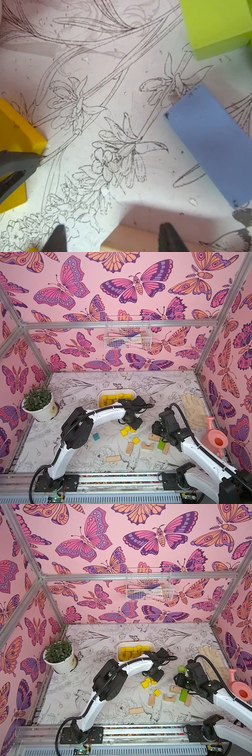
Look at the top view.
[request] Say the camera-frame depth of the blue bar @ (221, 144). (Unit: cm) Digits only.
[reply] 13.6
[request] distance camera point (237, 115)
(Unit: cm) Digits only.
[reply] 14.7
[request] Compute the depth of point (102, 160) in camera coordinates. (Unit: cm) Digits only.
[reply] 17.8
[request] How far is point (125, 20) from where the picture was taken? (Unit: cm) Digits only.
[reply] 16.9
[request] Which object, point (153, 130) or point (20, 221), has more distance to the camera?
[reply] point (20, 221)
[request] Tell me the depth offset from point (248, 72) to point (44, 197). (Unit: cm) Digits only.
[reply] 5.2
